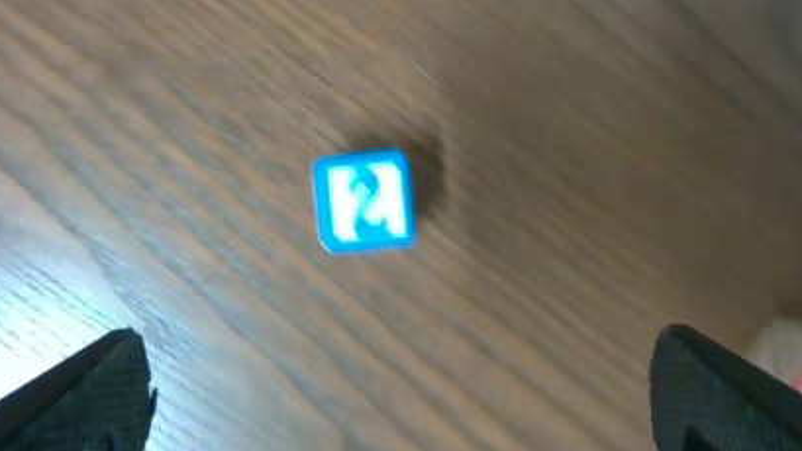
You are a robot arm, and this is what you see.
Sideways move to line up with the block seen at <363, 179>, please.
=> Left by 0.9 centimeters
